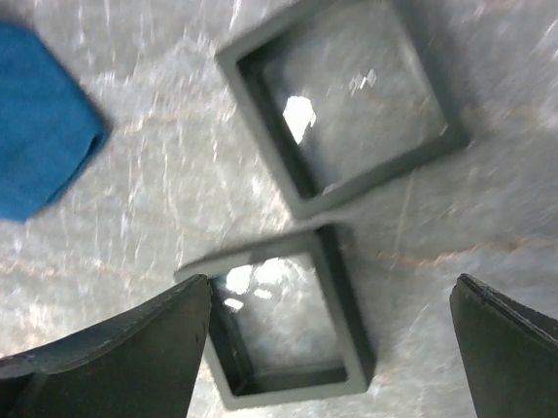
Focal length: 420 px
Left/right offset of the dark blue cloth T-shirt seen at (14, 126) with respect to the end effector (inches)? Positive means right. -6.3
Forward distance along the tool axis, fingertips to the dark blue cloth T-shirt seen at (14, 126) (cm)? 9.2
